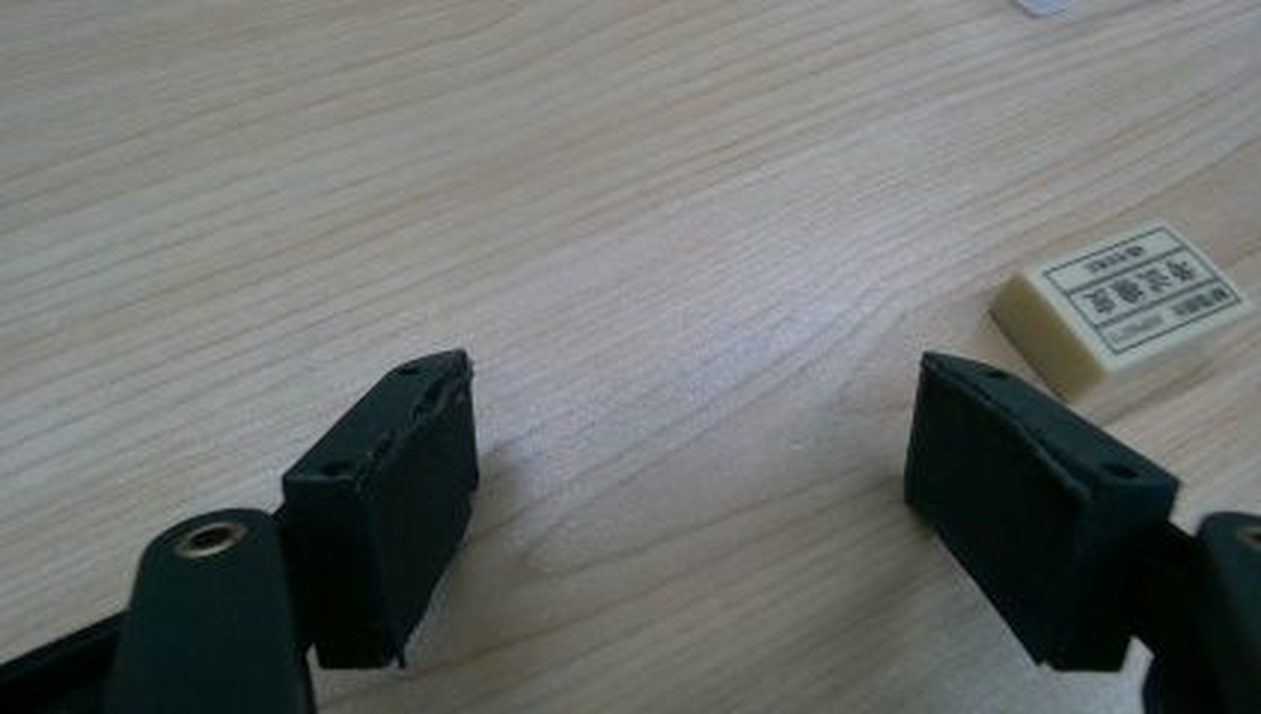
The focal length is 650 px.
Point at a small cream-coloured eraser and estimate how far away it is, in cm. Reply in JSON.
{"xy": [1110, 304], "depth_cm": 10.8}
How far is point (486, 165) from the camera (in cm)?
14.1
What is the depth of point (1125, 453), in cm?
6.6
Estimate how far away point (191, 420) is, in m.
0.112
